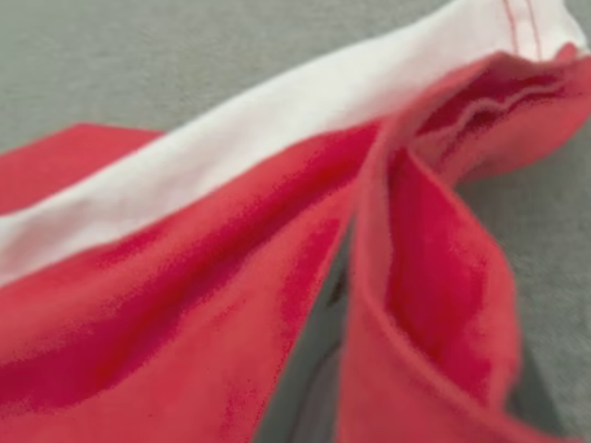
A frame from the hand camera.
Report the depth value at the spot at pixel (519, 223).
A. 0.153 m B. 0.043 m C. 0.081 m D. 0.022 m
A
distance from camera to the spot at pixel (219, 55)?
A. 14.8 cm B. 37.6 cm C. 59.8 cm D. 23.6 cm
D
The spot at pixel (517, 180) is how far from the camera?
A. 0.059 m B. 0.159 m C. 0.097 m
B
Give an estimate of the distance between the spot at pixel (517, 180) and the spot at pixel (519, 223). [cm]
1.3 cm.
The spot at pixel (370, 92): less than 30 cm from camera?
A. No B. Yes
B
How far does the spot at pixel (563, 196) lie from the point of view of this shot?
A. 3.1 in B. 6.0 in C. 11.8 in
B
